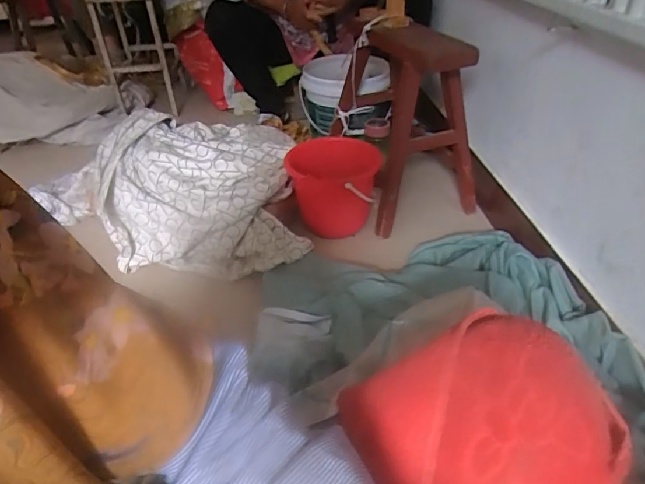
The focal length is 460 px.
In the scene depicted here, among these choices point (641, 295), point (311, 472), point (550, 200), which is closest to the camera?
point (311, 472)

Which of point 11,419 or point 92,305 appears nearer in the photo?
point 11,419

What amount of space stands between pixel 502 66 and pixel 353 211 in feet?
1.479

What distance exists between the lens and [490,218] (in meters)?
1.181

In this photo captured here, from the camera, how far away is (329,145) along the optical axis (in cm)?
113.2

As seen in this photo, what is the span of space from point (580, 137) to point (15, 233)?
2.904ft

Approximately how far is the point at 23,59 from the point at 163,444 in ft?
6.221

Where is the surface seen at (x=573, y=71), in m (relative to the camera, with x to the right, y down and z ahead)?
(0.432, -0.294, 0.799)

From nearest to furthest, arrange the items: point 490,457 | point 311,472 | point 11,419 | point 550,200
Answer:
point 11,419, point 311,472, point 490,457, point 550,200

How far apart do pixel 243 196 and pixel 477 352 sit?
770 mm

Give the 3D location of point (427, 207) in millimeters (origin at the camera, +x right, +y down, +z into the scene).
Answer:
(293, -97, 1298)

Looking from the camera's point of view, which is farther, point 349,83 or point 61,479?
point 349,83

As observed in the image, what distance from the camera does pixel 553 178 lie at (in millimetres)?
908

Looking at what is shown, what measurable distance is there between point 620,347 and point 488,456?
0.551m

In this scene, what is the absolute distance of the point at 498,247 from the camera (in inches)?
38.83

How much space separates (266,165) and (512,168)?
567 mm

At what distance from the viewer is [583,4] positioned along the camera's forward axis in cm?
70.7

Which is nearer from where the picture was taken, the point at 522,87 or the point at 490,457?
the point at 490,457

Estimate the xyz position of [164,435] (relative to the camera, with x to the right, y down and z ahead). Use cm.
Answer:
(-8.6, 10.5, 25.2)

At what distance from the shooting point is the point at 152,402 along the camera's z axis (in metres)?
0.243

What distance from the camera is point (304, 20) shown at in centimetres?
132.6

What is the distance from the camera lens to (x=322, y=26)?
4.380 ft

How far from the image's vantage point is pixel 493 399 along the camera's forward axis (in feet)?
1.006
